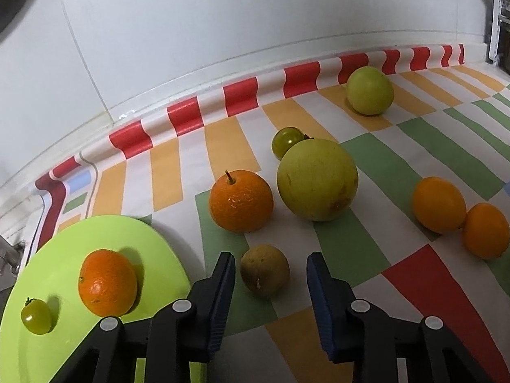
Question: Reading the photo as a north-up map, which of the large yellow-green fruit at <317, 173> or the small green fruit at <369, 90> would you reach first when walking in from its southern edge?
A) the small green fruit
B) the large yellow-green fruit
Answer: B

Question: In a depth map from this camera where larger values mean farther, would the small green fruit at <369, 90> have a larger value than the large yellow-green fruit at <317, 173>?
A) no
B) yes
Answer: B

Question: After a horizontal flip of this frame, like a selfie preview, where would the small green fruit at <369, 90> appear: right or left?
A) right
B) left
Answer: B

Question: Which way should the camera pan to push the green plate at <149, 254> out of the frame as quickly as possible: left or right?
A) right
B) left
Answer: A

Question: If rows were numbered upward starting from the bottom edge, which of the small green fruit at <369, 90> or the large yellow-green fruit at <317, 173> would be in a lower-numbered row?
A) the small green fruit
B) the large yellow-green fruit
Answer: B

